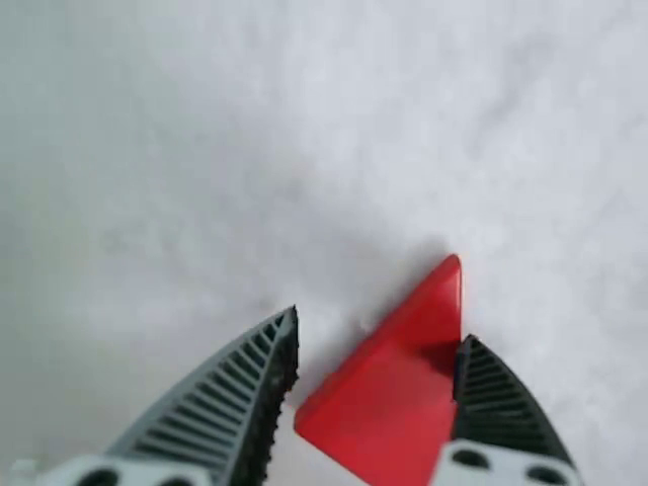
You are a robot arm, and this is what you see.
Find the real distance, not the image one, between the point at x=251, y=76 and the point at x=381, y=426.
[1] 15.8 cm
[2] 24.3 cm
[3] 10.3 cm
[4] 37.4 cm
[3]
Nearer to camera: the point at x=200, y=279, or the point at x=275, y=54?
[1] the point at x=200, y=279
[2] the point at x=275, y=54
[2]
Give me the direct distance from the point at x=275, y=54 to the point at x=459, y=344.
[1] 8.7 cm
[2] 14.7 cm
[1]
the camera and the point at x=251, y=76 less than 20 cm apart?
[1] Yes
[2] No
[1]
How far from the camera would you say the point at x=459, y=344 is?
[1] 12.3 cm
[2] 24.0 cm
[3] 47.1 cm
[4] 92.3 cm
[1]
What depth would a depth sensor at the camera report for the point at x=381, y=426?
[1] 13.5 cm
[2] 24.0 cm
[1]
What depth would a depth sensor at the camera report for the point at x=76, y=322?
[1] 25.2 cm
[2] 46.5 cm
[3] 13.6 cm
[4] 85.8 cm
[3]
So how far away from us is the point at x=324, y=284 in this picture?
[1] 18.5 cm
[2] 27.2 cm
[3] 12.7 cm
[3]
